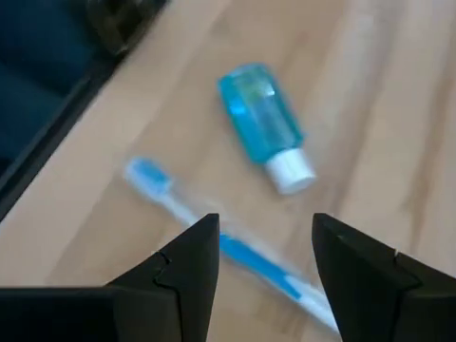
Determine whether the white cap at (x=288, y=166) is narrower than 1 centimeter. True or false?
False
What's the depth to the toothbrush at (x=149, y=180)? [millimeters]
About 180 millimeters
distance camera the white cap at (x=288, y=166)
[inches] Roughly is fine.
About 7 inches
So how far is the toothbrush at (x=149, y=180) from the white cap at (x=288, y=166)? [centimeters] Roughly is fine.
About 8 centimeters
